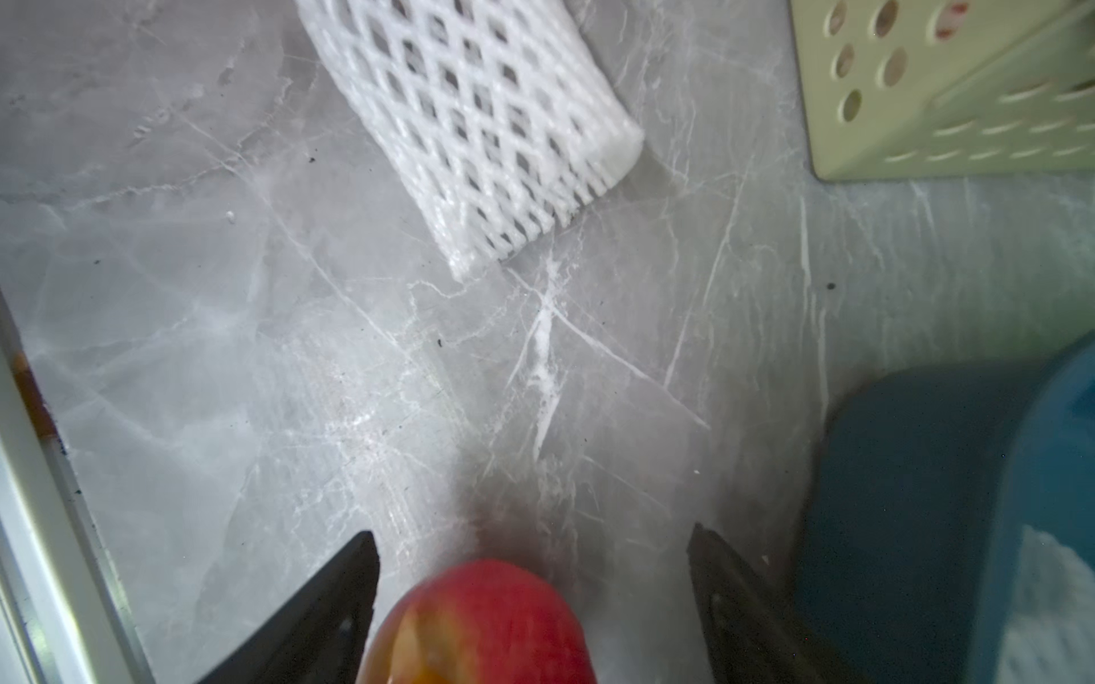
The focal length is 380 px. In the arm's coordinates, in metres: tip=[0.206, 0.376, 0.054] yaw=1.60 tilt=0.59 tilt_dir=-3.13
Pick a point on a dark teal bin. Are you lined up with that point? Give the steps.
Dark teal bin: pixel (919, 503)
Spot straight below the gripper: (536, 502)
Offset right in the picture: about 0.087 m
Offset up in the picture: about 0.013 m
Picture right, in the arm's axes = (cos(yaw), sin(yaw)) = (cos(1.60), sin(1.60)) = (-0.029, 1.000)
Picture up, in the arm's axes = (-sin(yaw), cos(yaw)) = (-1.000, -0.029)
Move = offset right * picture right + offset up * picture up = 0.087 * (-0.029, 1.000) + 0.013 * (-1.000, -0.029) = (-0.016, 0.087) m
Target = tip + move = (0.206, 0.376) + (-0.016, 0.087) = (0.190, 0.463) m
Distance to move = sqrt((-0.016)^2 + 0.087^2) = 0.088 m
Lined up (within 0.02 m)? 0.088 >= 0.02, so no
